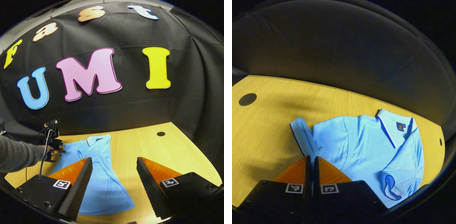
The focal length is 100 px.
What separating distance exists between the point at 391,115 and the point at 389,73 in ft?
0.424

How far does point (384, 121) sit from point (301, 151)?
21.0cm

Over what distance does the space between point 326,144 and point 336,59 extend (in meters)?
0.202

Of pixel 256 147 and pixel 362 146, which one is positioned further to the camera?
pixel 362 146

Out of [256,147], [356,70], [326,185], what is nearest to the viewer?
[326,185]

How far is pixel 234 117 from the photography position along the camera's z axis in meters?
0.122

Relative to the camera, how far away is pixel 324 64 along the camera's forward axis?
0.209m

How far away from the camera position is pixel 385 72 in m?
0.219

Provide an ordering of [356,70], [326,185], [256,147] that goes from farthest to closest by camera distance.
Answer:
[356,70] → [256,147] → [326,185]

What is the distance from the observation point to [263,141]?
129mm

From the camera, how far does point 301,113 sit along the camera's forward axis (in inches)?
7.70

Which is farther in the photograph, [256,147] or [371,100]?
[371,100]

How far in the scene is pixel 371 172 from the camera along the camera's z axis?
0.508ft

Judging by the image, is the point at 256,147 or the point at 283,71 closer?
the point at 256,147

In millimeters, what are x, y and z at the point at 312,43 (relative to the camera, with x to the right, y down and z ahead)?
(-52, -166, 156)

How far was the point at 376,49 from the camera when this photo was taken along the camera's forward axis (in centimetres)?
16.7

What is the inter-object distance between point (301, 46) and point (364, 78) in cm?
17.6

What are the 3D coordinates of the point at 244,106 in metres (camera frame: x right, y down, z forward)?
(-0.238, -0.020, 0.150)

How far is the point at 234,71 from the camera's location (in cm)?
15.3

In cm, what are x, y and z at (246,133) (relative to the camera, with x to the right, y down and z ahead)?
(-18.5, 5.0, 11.9)

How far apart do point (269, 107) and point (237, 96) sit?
0.138 metres

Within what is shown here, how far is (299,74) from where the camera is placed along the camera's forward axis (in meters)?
0.236

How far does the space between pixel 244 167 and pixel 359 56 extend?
0.340 metres
